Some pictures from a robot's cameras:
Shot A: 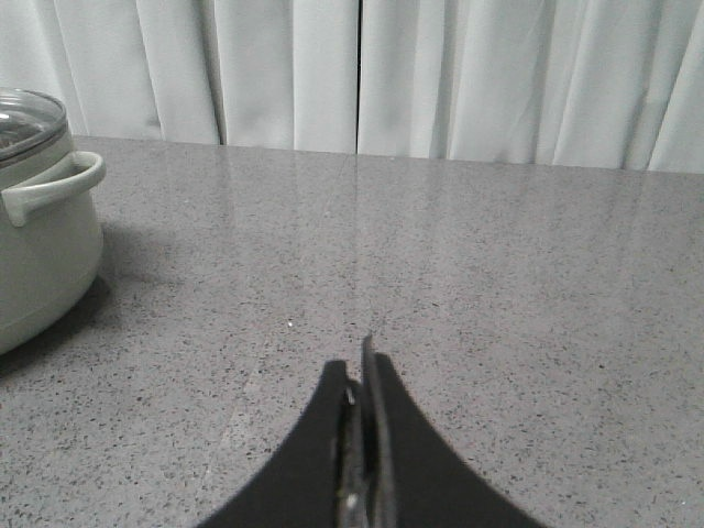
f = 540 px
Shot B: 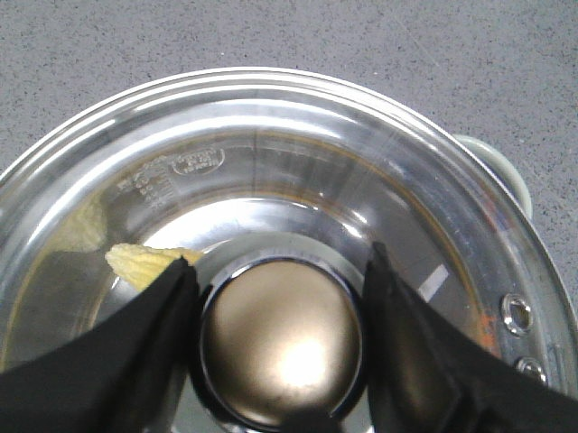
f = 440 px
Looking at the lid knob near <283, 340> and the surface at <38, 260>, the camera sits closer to the lid knob near <283, 340>.
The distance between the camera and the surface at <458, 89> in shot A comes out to 709 millimetres.
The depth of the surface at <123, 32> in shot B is 399 millimetres.
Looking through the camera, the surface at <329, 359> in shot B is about 103 millimetres away.
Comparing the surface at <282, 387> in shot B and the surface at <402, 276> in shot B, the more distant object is the surface at <402, 276> in shot B.
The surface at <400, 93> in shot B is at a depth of 386 millimetres.
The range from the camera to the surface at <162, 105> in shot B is 194 millimetres.
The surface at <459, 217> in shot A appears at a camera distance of 589 millimetres.
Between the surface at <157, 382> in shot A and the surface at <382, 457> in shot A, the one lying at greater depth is the surface at <157, 382> in shot A.
